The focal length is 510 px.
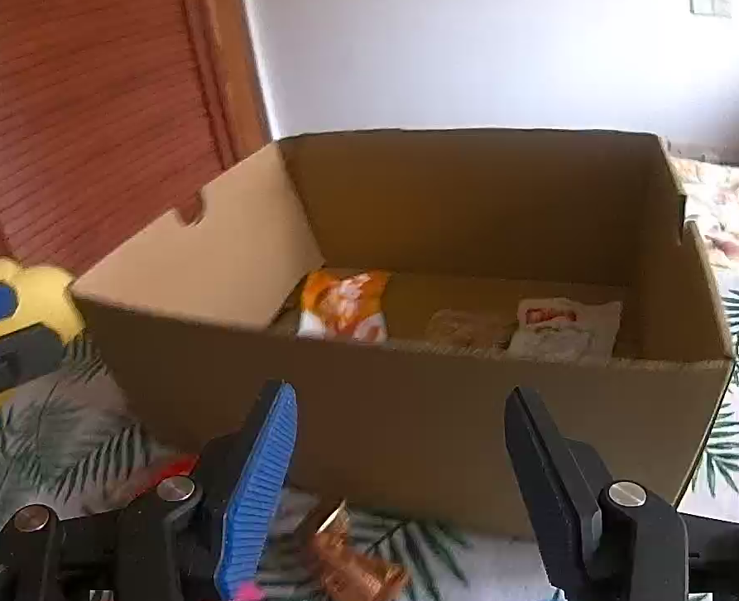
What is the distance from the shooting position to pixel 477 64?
1829mm

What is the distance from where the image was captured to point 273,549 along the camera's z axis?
0.24 metres

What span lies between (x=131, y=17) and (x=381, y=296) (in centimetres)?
97.8

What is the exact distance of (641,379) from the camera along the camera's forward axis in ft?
0.46

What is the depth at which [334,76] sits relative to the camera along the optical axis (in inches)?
82.03

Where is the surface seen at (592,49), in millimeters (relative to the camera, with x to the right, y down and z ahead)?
(837, -942, 1623)

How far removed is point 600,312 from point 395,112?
194.2cm

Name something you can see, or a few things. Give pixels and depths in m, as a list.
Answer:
- copper wrapper (355, 573): 0.206 m
- wooden slatted wardrobe (40, 44): 0.735 m
- open cardboard box (164, 374): 0.241 m
- yellow plush toy (46, 301): 0.657 m
- white packet (567, 329): 0.325 m
- orange packet (343, 305): 0.382 m

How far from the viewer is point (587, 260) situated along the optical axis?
36.4 centimetres

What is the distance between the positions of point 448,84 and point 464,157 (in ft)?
5.79

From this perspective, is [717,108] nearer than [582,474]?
No

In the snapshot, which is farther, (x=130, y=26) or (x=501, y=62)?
(x=501, y=62)

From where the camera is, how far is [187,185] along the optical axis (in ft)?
3.90

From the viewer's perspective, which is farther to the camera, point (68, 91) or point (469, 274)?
point (68, 91)

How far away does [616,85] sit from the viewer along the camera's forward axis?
5.473 ft

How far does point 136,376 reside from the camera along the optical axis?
258 millimetres

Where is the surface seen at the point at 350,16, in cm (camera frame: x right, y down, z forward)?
(-9.3, -117.9, 189.4)

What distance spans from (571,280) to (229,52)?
2.00m
